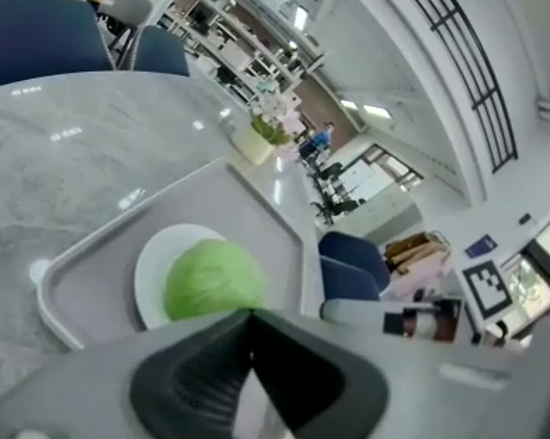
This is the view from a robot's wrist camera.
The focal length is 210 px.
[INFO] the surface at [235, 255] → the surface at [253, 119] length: 46.7 centimetres.
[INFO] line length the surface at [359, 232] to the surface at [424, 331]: 454.4 centimetres.
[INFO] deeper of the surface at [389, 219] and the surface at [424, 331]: The surface at [389, 219].
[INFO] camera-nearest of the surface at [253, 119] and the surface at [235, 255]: The surface at [235, 255].
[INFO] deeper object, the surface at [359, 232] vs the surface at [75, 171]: The surface at [359, 232].
